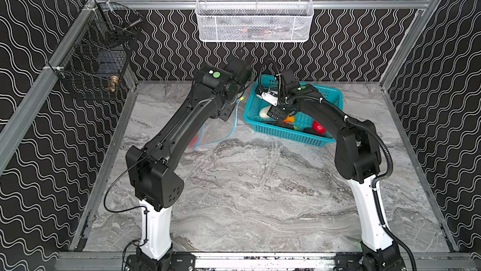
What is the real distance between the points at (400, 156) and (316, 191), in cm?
36.5
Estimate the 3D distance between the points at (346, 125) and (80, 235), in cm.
88.7
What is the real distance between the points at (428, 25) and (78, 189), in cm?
137.0
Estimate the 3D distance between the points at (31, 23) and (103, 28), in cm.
30.8
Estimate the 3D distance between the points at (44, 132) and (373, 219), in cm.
89.5
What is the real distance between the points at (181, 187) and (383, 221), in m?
0.50
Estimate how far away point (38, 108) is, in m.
0.65
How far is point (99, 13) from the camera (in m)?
0.94
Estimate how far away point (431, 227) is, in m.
0.84
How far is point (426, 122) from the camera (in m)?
0.97
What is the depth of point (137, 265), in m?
0.76
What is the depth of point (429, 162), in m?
0.96
